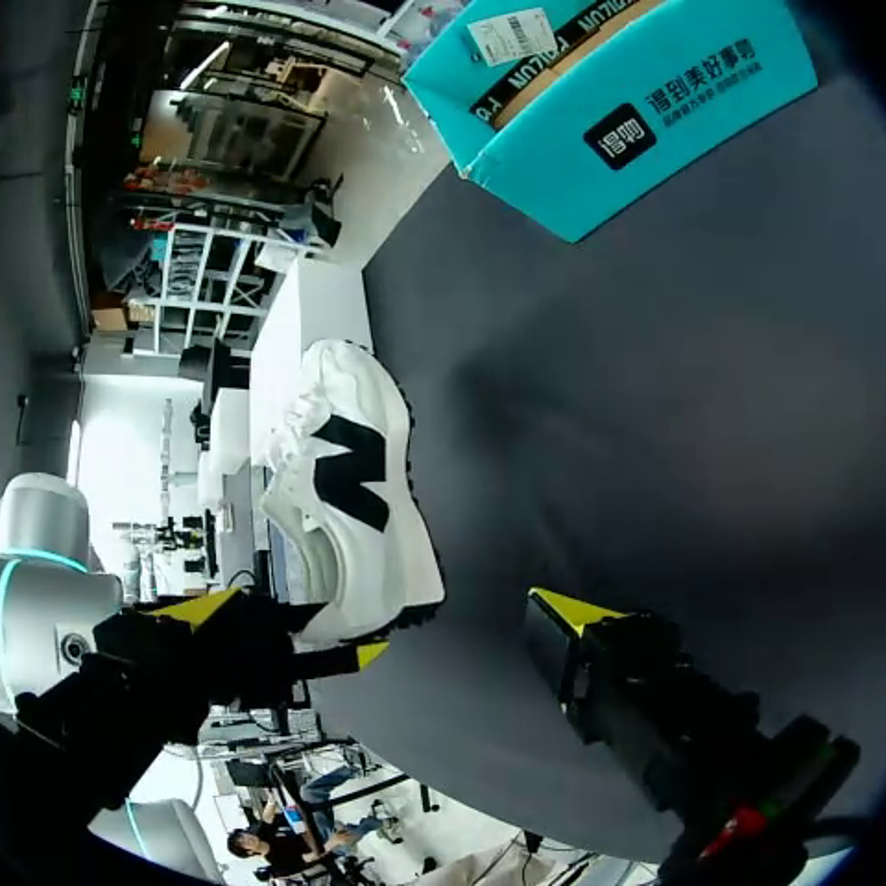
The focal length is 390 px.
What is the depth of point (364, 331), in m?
0.678
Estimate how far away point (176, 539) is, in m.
1.573
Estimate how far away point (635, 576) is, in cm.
27.3
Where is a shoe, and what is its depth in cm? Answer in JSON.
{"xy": [336, 499], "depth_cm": 29.4}
